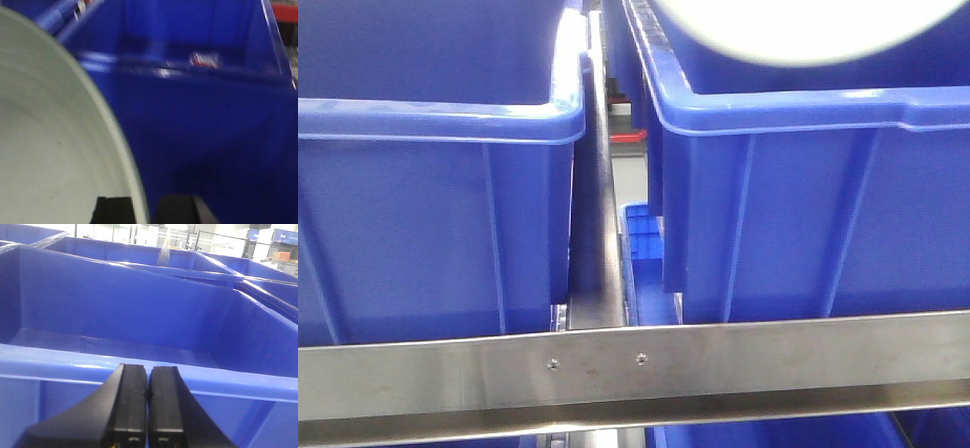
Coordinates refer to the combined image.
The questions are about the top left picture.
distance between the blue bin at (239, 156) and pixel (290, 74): 13.9 cm
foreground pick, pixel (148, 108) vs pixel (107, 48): pixel (148, 108)
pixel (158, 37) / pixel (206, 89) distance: 51.3 cm
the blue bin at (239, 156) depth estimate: 55.8 cm
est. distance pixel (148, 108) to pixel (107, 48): 34.2 cm
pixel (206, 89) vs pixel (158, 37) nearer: pixel (206, 89)
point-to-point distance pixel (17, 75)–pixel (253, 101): 40.3 cm
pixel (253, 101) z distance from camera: 51.4 cm
